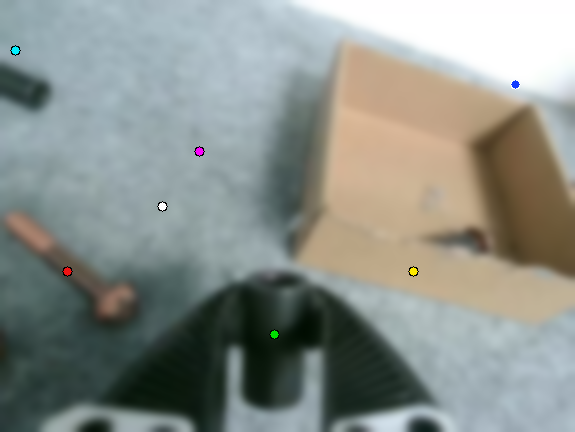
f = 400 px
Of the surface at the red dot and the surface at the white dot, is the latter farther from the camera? yes
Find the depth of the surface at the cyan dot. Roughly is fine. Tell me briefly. Maybe 25cm.
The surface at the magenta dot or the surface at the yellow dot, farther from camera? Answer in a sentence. The farther one is the surface at the magenta dot.
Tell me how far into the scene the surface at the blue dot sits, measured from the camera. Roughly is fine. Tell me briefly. Depth: 43cm.
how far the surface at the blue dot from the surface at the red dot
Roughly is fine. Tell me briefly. Somewhere around 44cm.
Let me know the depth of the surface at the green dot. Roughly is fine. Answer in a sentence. It's 11cm away.
